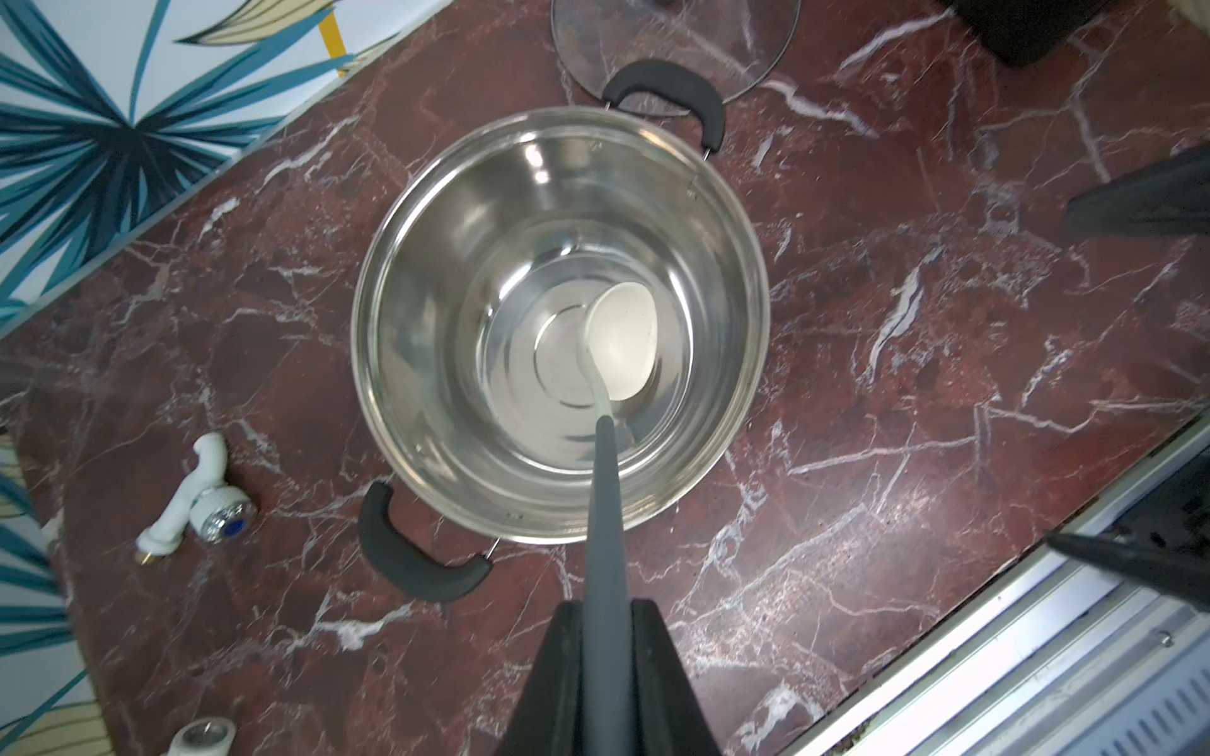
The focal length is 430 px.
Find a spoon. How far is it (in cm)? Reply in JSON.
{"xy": [606, 457], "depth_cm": 14.6}
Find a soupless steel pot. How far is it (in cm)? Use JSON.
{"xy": [457, 196], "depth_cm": 30.2}
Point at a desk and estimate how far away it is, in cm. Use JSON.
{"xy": [917, 407], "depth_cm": 34.0}
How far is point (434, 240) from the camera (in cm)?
30.6
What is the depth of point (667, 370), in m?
0.363
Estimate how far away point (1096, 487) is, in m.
0.318
